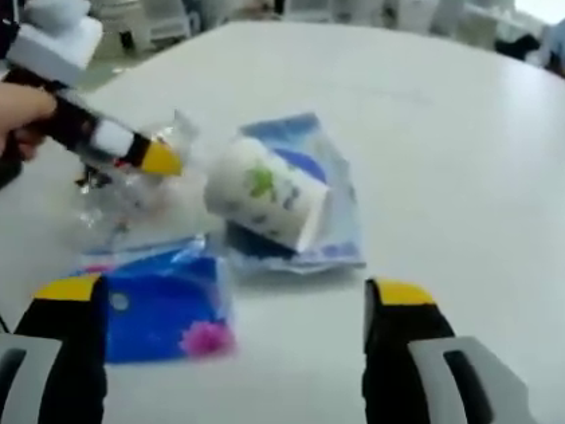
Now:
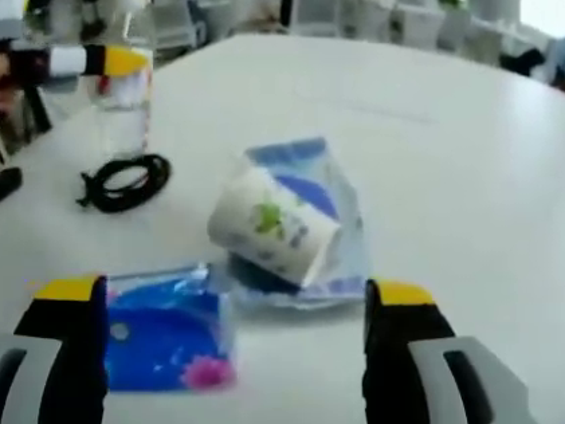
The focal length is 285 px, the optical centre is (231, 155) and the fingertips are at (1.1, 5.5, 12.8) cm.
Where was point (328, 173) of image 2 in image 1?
[320, 147]
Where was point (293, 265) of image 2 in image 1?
[286, 227]
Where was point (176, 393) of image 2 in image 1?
[175, 362]
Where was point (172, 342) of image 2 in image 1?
[170, 310]
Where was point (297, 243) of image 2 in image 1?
[289, 205]
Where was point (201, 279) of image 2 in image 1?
[199, 249]
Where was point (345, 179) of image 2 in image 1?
[337, 152]
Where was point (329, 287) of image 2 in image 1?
[323, 252]
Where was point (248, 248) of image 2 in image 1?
[243, 215]
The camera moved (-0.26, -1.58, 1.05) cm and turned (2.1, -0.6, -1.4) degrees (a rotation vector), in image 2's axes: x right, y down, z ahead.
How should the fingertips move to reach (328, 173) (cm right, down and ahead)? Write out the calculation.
Match in image 1: (320, 147)
Lens distortion: too large to triangulate
Depth ≈ 30.2 cm
Right of the camera ≈ 10.7 cm
Down from the camera ≈ 2.0 cm
Offset = (right, down, depth) − fingertips = (10.7, 2.0, 30.2) − (1.1, 5.5, 12.8) = (9.6, -3.5, 17.4) cm
Between the fingers? no
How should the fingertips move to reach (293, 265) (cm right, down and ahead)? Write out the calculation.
Match in image 1: (286, 227)
Lens distortion: too large to triangulate
Depth ≈ 17.6 cm
Right of the camera ≈ 4.1 cm
Down from the camera ≈ 7.2 cm
Offset = (right, down, depth) − fingertips = (4.1, 7.2, 17.6) − (1.1, 5.5, 12.8) = (3.0, 1.7, 4.8) cm
Between the fingers? no
